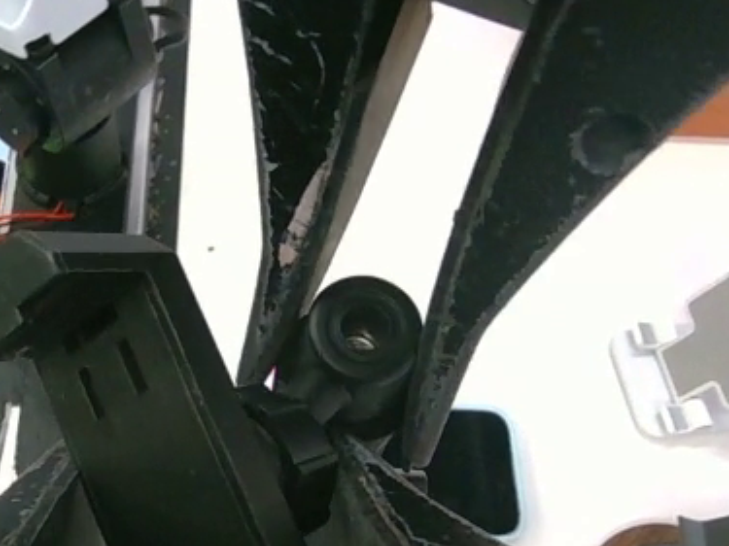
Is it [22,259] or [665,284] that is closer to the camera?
[22,259]

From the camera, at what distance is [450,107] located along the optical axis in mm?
592

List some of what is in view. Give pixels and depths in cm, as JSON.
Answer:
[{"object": "cradle", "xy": [138, 368], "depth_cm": 10.8}]

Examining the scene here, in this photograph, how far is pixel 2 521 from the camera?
0.090 m

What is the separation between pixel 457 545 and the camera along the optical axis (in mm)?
91

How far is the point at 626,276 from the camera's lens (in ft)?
1.789

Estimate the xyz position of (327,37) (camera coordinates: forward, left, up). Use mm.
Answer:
(103, 5, 28)

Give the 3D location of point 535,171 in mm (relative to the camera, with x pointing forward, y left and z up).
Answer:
(108, -20, 12)

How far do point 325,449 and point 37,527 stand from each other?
0.152ft

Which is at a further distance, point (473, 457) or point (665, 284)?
point (665, 284)

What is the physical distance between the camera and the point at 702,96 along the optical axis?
0.305ft

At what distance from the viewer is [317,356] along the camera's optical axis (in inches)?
5.40

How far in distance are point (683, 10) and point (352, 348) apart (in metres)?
0.072

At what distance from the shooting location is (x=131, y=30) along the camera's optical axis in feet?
1.342

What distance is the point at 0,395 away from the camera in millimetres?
438

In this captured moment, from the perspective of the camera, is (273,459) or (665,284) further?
(665,284)

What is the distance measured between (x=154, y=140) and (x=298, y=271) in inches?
17.20
